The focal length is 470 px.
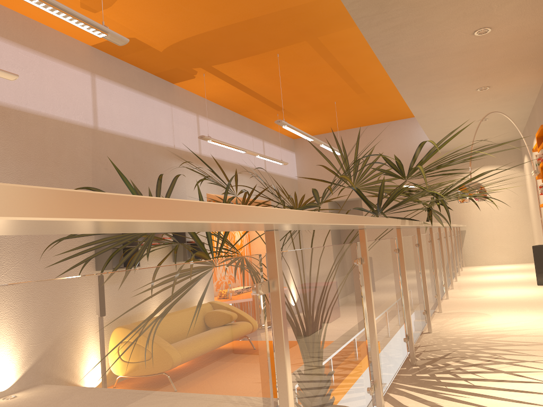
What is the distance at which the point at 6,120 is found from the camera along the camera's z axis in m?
4.69

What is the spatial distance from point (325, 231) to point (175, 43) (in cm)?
679

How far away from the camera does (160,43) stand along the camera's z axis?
5984mm

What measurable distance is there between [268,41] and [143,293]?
5.88m

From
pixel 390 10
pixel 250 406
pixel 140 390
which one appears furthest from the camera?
pixel 390 10

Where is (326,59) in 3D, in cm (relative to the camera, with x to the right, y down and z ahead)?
(82, -214, 699)

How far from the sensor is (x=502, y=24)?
4172mm

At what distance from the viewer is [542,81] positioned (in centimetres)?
598

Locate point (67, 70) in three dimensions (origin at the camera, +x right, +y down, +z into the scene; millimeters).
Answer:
(-2382, -1558, 5494)

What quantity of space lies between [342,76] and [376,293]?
599cm

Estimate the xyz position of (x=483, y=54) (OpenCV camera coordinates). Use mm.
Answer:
(2191, -1538, 4863)

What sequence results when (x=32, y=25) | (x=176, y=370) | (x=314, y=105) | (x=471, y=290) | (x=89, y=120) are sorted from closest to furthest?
(x=176, y=370)
(x=32, y=25)
(x=89, y=120)
(x=471, y=290)
(x=314, y=105)

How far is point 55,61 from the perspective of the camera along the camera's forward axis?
534 centimetres

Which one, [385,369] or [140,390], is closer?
[140,390]

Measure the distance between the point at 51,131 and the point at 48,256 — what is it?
137 centimetres

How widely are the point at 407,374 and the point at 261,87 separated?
19.9 feet

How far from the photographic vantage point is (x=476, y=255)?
33.6 ft

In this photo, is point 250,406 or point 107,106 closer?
point 250,406

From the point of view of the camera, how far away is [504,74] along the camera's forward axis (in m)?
5.55

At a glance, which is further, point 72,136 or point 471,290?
point 471,290

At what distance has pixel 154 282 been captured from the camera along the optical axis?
2.68ft

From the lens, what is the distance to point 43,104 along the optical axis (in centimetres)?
512

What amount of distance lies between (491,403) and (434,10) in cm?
297
